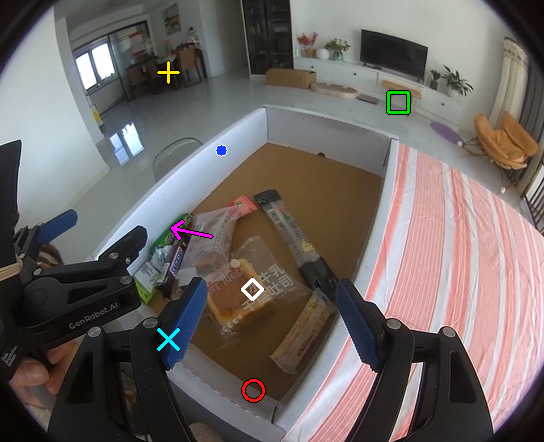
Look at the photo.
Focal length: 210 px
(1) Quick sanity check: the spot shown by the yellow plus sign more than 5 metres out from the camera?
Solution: Nope.
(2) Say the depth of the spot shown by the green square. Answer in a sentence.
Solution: Along the camera's viewing axis, the spot shown by the green square is 1.870 metres out.
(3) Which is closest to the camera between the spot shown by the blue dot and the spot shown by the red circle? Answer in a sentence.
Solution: In the depth comparison of the spot shown by the blue dot and the spot shown by the red circle, the closer one is the spot shown by the red circle.
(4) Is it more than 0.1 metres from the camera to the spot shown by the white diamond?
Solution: Yep.
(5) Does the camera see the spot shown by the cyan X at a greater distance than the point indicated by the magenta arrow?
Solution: Nope.
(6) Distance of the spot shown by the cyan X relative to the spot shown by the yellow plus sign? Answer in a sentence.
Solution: The spot shown by the yellow plus sign and the spot shown by the cyan X sit about 4.270 metres from each other.
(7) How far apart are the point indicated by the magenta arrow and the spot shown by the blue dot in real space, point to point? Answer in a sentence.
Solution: The direct distance between the point indicated by the magenta arrow and the spot shown by the blue dot works out to 0.171 metres.
